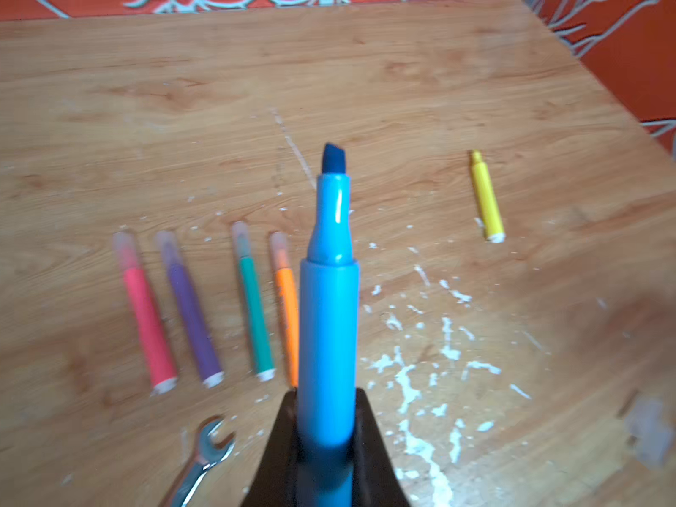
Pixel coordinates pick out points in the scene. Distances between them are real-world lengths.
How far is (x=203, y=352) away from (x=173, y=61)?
1.127ft

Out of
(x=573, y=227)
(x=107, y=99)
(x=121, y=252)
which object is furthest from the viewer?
(x=573, y=227)

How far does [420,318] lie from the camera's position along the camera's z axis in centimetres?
28.0

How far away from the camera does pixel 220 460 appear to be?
0.205 m

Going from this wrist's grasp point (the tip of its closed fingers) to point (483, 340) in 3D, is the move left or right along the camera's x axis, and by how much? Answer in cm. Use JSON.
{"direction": "right", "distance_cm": 14.5}

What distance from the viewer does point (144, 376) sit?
21.5 cm

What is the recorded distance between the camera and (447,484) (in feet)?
0.765

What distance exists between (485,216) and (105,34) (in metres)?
0.520

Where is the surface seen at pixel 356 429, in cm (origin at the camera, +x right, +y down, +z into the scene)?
(0.5, 4.2, 7.4)

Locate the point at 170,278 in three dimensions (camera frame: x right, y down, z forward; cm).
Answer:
(-14.4, 2.0, 23.6)

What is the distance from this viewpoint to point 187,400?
216mm

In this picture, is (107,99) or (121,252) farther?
(107,99)

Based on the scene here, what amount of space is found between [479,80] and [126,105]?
0.492 m

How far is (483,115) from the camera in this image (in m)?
0.416

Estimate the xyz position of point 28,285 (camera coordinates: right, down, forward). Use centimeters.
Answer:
(-25.7, 2.5, 22.0)

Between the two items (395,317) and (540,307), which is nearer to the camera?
(395,317)

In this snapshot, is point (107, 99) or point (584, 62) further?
point (584, 62)

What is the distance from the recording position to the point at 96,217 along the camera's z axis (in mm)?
252

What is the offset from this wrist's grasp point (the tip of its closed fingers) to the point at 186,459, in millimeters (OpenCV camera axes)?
(-102, 91, 107)

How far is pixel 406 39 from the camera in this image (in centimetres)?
45.5

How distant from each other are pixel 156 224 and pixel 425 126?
1.125ft

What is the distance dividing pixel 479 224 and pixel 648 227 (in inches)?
9.42

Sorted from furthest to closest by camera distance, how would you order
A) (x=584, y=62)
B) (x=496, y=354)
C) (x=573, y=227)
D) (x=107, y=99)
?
(x=584, y=62) → (x=573, y=227) → (x=107, y=99) → (x=496, y=354)

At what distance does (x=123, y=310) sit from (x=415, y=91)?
1.415ft

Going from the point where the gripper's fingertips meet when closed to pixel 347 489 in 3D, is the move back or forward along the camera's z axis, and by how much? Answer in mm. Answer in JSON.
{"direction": "back", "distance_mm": 35}

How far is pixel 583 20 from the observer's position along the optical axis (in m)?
0.569

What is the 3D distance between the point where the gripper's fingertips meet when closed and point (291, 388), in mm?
155
